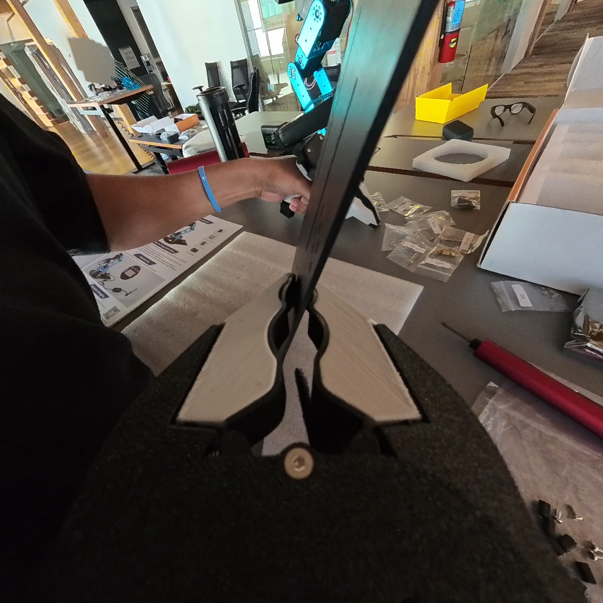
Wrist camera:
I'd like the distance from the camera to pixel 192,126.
The z-distance from the camera to pixel 192,126 is 280.1 centimetres.

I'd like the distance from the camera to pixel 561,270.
The z-distance from the camera to pixel 561,270 is 25.6 centimetres.

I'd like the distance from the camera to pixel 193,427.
The z-distance from the camera to pixel 193,427 is 6.3 centimetres.

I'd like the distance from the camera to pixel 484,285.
The z-distance from the camera to pixel 484,285 is 29.3 centimetres.

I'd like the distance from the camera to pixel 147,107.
The z-distance from the camera to pixel 147,107 is 336.7 centimetres.

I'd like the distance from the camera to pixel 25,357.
The z-distance from the camera to pixel 25,357 is 15.3 centimetres.

